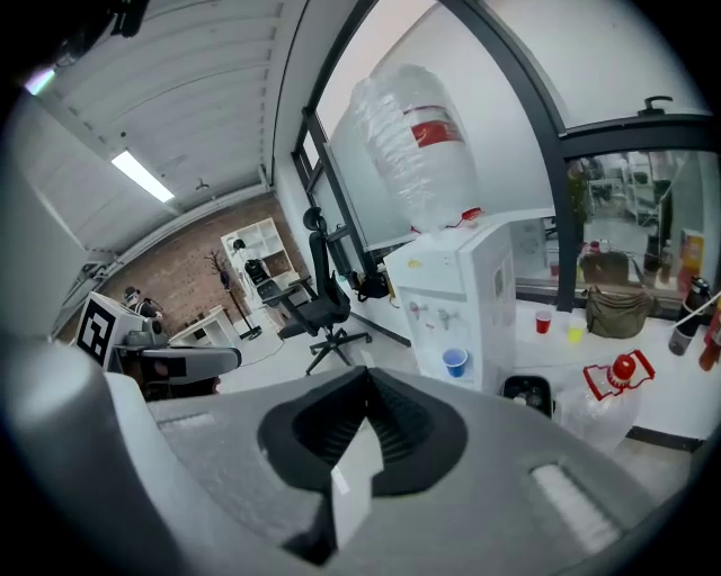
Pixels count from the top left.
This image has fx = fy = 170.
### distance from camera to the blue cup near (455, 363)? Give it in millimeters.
Approximately 442 millimeters

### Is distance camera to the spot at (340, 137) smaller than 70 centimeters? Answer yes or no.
No

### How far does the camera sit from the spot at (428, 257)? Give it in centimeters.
Approximately 38.1 centimeters

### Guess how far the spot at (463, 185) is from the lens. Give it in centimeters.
Approximately 33.6 centimeters

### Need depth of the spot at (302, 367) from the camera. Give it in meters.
Approximately 1.540 meters

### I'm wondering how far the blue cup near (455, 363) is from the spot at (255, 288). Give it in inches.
Approximately 93.4 inches

